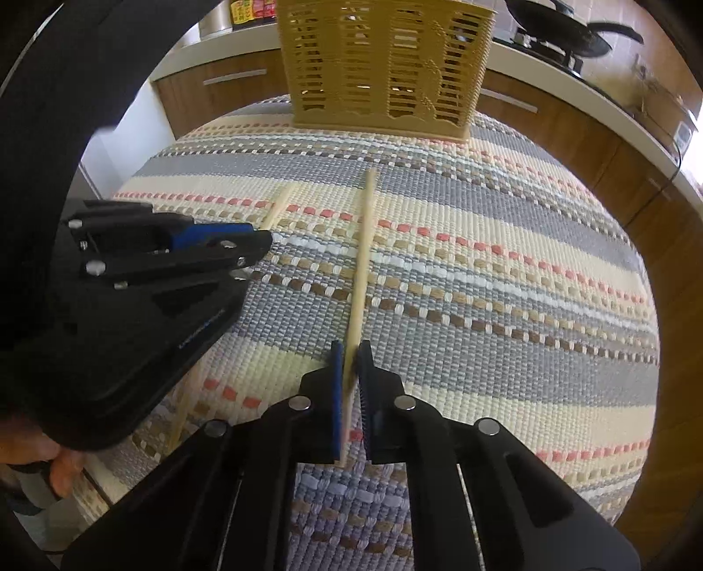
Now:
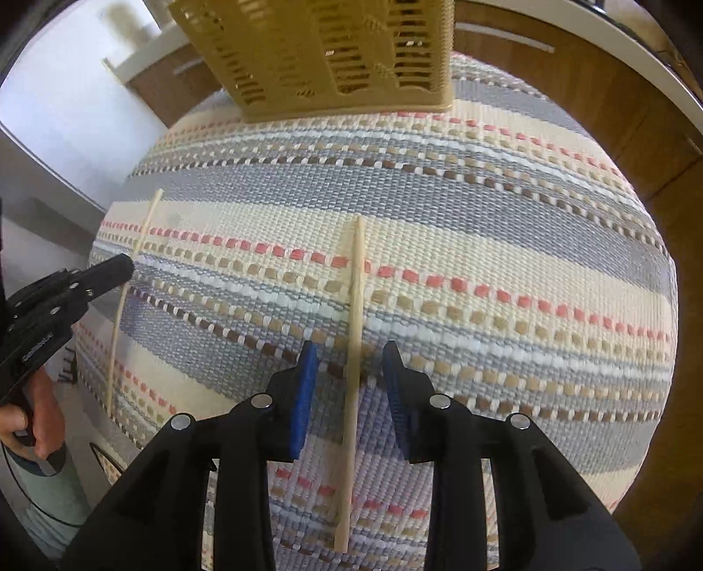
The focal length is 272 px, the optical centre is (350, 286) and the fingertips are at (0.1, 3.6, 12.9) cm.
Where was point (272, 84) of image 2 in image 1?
[335, 97]
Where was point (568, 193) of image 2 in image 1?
[557, 203]
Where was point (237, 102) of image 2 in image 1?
[294, 107]
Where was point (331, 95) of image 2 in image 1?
[382, 116]
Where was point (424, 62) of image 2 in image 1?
[457, 102]
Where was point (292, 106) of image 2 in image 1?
[344, 120]
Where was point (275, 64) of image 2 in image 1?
[345, 82]
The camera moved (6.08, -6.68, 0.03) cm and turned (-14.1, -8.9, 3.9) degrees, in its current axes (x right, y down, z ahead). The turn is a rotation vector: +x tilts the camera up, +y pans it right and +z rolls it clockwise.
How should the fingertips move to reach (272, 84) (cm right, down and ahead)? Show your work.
Match in image 1: (335, 97)
Lens distortion: large, but it has little effect on this depth
Corrected for the turn = (335, 97) rotated by (14.1, 8.9, -3.9) degrees = (360, -25)
Parallax in y = -25 - 84 = -109 px
Pixels from centre = -25 - 286 = -311 px
Depth = (focal length × move down - pixels from centre × move ahead) / parallax = (272 × (-6.68) - (-311) × 0.03) / (-109) = (-1816.96 - (-9.33)) / (-109) = -1807.63 / (-109) = 16.6 cm
Right of the camera ≈ -6.3 cm
Down from the camera ≈ -16.1 cm
Offset = (right, down, depth) - fingertips = (-6.3, -16.1, 16.6) - (0.1, 3.6, 12.9) = (-6.4, -19.7, 3.7) cm
Would closing now pinch that exact spot? no
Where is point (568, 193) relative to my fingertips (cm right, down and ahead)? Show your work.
Match in image 1: (557, 203)
Lens distortion: too large to triangulate
Depth by eye ≈ 12.9 cm
Right of the camera ≈ 14.5 cm
Down from the camera ≈ -6.1 cm
Offset = (right, down, depth) - fingertips = (14.5, -6.1, 12.9) - (0.1, 3.6, 12.9) = (14.4, -9.7, 0.0) cm
Would closing now pinch that exact spot? no
